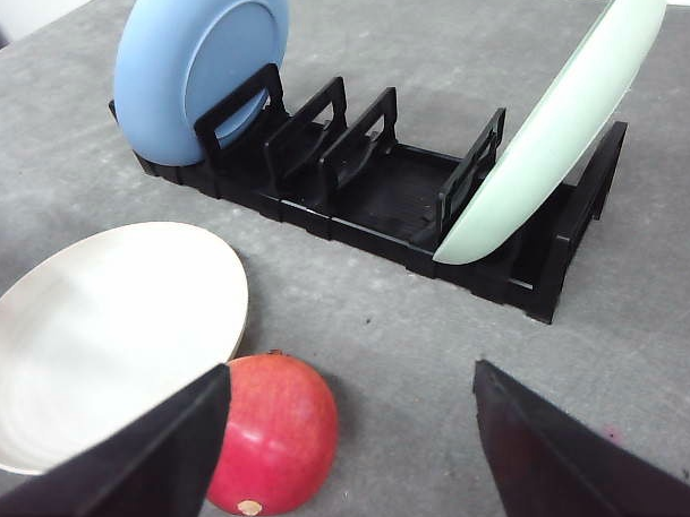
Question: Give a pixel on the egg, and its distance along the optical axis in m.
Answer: Not in the image.

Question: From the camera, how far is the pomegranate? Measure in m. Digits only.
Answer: 0.240

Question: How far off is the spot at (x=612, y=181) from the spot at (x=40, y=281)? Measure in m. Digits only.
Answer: 0.455

